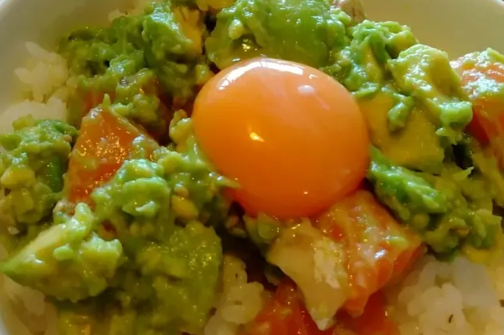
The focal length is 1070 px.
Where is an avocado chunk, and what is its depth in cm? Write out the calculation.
Location: (278, 24)
Endpoints: (210, 33), (347, 16)
Size in the image = √((347 - 210)² + (33 - 16)²) = 138 px
Physical size ≈ 3.1 cm
Distance = focal length · physical size / size in the image = 1070 · 3.1 / 138 = 24.0 cm
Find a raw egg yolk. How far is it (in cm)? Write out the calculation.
Location: (282, 136)
Endpoints: (203, 87), (358, 183)
Size in the image = √((358 - 203)² + (183 - 87)²) = 182 px
Physical size ≈ 3.8 cm
Distance = focal length · physical size / size in the image = 1070 · 3.8 / 182 = 22.3 cm
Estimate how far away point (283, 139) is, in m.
0.22
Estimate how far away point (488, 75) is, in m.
0.24
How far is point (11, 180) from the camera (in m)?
0.23
